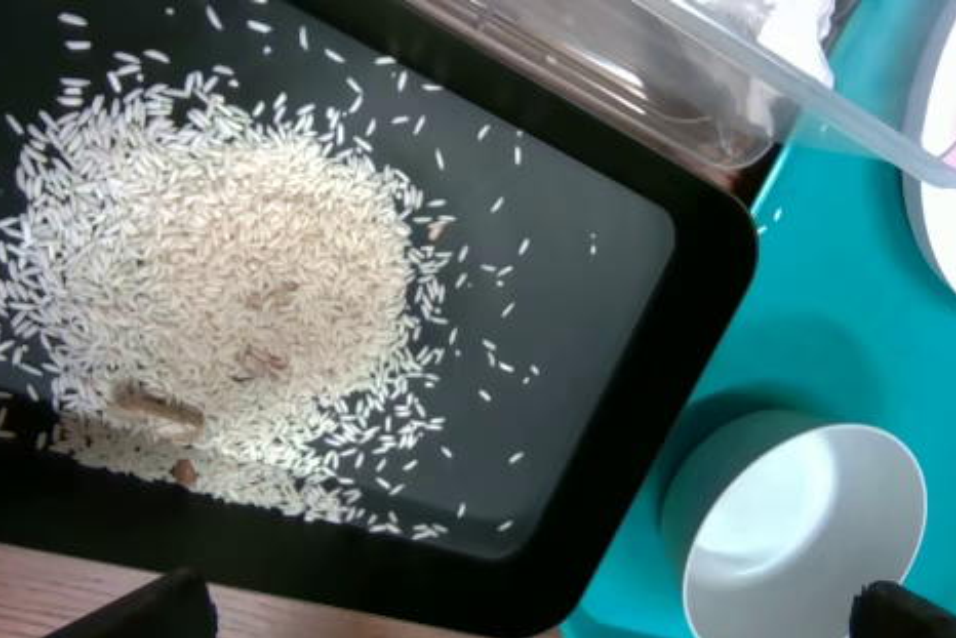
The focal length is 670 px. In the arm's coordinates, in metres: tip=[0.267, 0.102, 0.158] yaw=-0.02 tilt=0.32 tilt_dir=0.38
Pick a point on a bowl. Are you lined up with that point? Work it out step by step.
Bowl: pixel (794, 499)
Where the gripper would land: (401, 320)
Error right in the image ≈ 0.184 m
Error up in the image ≈ -0.103 m
Image right, in the arm's axes = (cos(yaw), sin(yaw)) = (cos(-0.02), sin(-0.02)) = (1.000, -0.020)
Image up, in the arm's axes = (-sin(yaw), cos(yaw)) = (0.020, 1.000)
Move = error right × image right + error up × image up = 0.184 × (1.000, -0.020) + (-0.103) × (0.020, 1.000) = (0.182, -0.107) m
New position = tip + move = (0.267, 0.102) + (0.182, -0.107) = (0.449, -0.005) m
Distance to move = √(0.182² + (-0.107)²) = 0.211 m
Lined up (within 0.02 m)? 0.211 ≥ 0.02, so no
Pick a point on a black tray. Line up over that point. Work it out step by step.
Black tray: pixel (626, 304)
Where the gripper would land: (401, 320)
Error right in the image ≈ 0.090 m
Error up in the image ≈ 0.001 m
Image right, in the arm's axes = (cos(yaw), sin(yaw)) = (cos(-0.02), sin(-0.02)) = (1.000, -0.020)
Image up, in the arm's axes = (-sin(yaw), cos(yaw)) = (0.020, 1.000)
Move = error right × image right + error up × image up = 0.090 × (1.000, -0.020) + 0.001 × (0.020, 1.000) = (0.090, -0.001) m
New position = tip + move = (0.267, 0.102) + (0.090, -0.001) = (0.357, 0.101) m
Distance to move = √(0.090² + (-0.001)²) = 0.090 m
Lined up before moving (within 0.02 m)? 0.090 ≥ 0.02, so no
